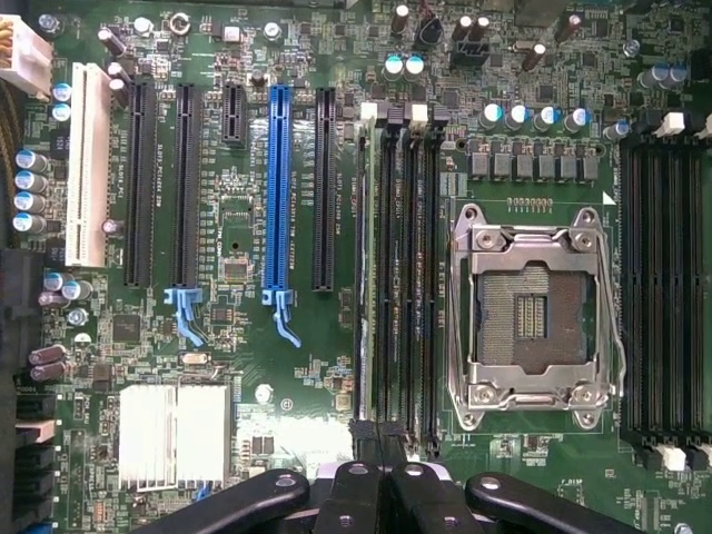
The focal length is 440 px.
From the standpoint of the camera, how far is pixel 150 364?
19.4cm

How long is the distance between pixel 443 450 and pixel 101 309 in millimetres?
166

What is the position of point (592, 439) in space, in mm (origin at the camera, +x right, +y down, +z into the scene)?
(110, 78, 202)

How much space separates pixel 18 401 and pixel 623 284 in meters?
0.277

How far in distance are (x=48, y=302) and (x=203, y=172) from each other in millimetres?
84

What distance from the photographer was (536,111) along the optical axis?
206 millimetres

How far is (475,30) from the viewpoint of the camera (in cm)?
19.6

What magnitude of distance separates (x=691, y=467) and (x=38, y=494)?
0.282 m

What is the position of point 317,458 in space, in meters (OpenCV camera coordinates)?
(-0.017, 0.084, 0.196)

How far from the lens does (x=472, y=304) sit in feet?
0.649

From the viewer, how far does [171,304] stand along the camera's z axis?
195 mm

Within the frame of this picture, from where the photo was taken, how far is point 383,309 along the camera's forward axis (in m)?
0.197

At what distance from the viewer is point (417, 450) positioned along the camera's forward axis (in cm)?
19.2

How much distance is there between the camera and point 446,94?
8.03 inches

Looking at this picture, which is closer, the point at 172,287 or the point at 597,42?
the point at 172,287

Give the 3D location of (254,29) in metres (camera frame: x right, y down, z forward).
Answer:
(-0.047, -0.112, 0.201)

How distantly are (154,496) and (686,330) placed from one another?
0.838ft

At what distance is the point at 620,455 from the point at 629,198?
0.395ft

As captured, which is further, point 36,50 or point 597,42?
point 597,42

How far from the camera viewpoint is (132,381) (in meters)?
0.193
